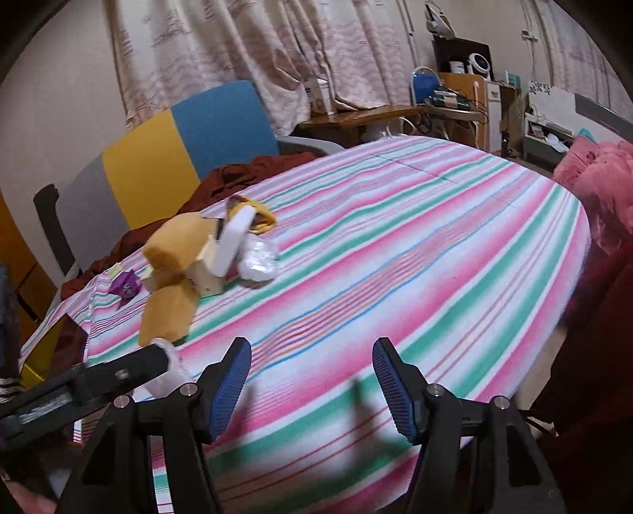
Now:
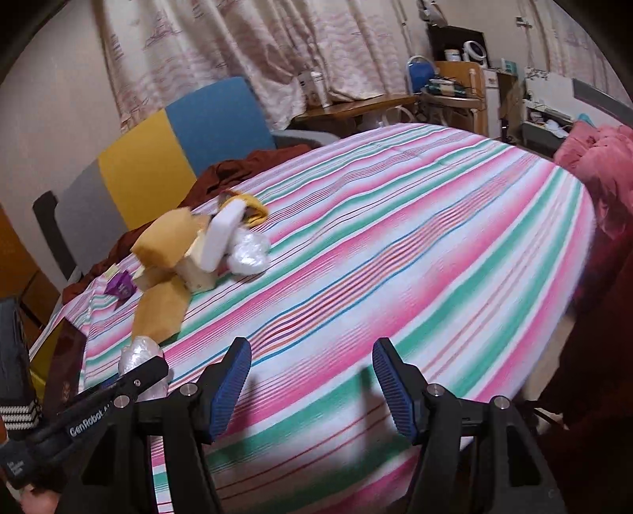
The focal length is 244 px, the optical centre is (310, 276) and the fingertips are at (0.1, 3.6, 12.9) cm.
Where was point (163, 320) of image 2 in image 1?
[173, 323]
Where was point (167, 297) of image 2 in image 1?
[177, 300]
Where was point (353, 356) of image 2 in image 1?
[360, 363]
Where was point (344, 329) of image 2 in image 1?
[352, 337]
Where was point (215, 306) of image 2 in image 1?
[224, 310]
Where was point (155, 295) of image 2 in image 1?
[164, 297]
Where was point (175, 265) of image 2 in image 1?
[186, 269]
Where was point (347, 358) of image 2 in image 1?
[354, 365]
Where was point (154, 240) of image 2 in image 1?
[167, 242]
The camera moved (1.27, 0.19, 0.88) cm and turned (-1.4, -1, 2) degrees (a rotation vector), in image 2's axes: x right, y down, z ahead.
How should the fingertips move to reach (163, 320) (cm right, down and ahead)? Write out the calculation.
Match in image 1: (173, 323)
Lens distortion: too large to triangulate
Depth ≈ 20.0 cm
Right of the camera ≈ -14.1 cm
Down from the camera ≈ 4.2 cm
Offset = (right, down, depth) − fingertips = (-14.1, 4.2, 20.0) − (0.1, 3.6, 12.9) = (-14.2, 0.6, 7.1) cm
Would the fingertips close on that exact spot? no
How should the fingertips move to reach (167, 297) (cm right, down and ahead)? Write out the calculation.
Match in image 1: (177, 300)
Lens distortion: too large to triangulate
Depth ≈ 21.3 cm
Right of the camera ≈ -14.4 cm
Down from the camera ≈ 2.1 cm
Offset = (right, down, depth) − fingertips = (-14.4, 2.1, 21.3) − (0.1, 3.6, 12.9) = (-14.5, -1.5, 8.4) cm
Would the fingertips close on that exact spot? no
